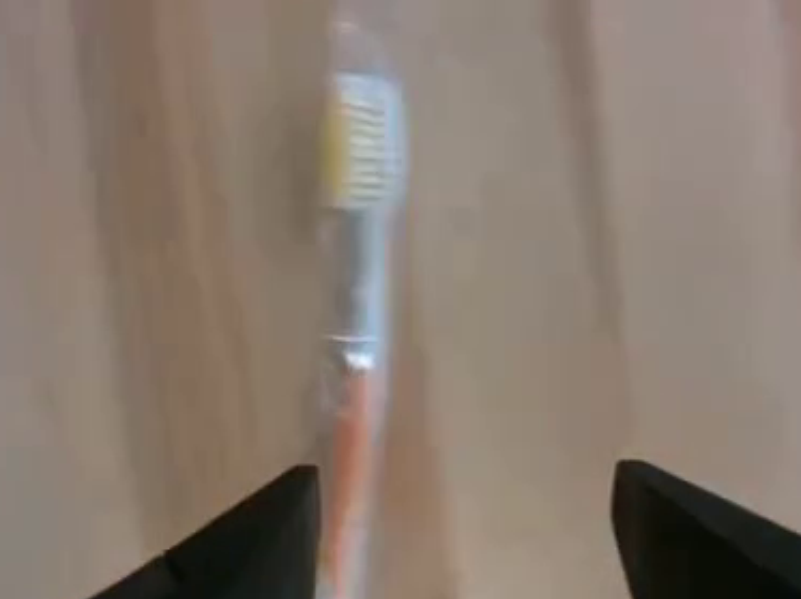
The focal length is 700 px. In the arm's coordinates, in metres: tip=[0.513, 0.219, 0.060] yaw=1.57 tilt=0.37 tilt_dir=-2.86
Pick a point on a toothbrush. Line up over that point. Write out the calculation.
Toothbrush: at (363, 127)
Where the gripper would land: (485, 455)
Error right in the picture ≈ -0.029 m
Error up in the picture ≈ 0.077 m
Picture right, in the arm's axes = (cos(yaw), sin(yaw)) = (cos(1.57), sin(1.57)) = (0.001, 1.000)
Picture up, in the arm's axes = (-sin(yaw), cos(yaw)) = (-1.000, 0.001)
Move = error right * picture right + error up * picture up = -0.029 * (0.001, 1.000) + 0.077 * (-1.000, 0.001) = (-0.077, -0.029) m
Goal = tip + move = (0.513, 0.219) + (-0.077, -0.029) = (0.436, 0.190) m
Distance to move = sqrt((-0.077)^2 + (-0.029)^2) = 0.082 m
Lined up before the move (within 0.02 m)? 0.082 >= 0.02, so no
